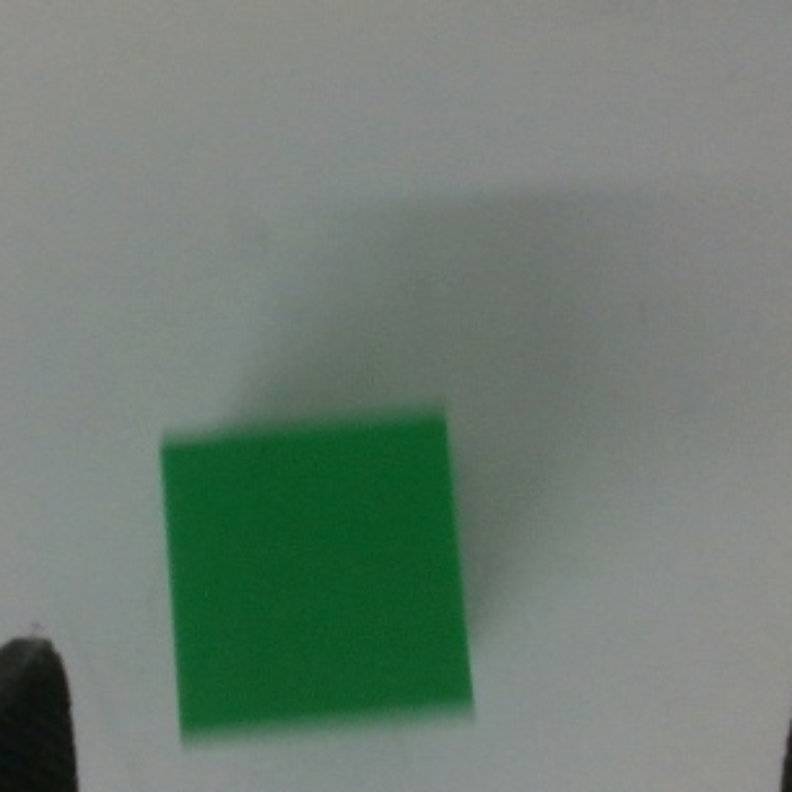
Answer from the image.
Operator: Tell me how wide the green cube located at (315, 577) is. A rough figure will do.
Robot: To fit around the green cube located at (315, 577), the fingers should spread 5 centimetres.
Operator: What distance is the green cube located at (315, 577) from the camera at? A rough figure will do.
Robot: The estimated depth of the green cube located at (315, 577) from the camera is 19 centimetres.
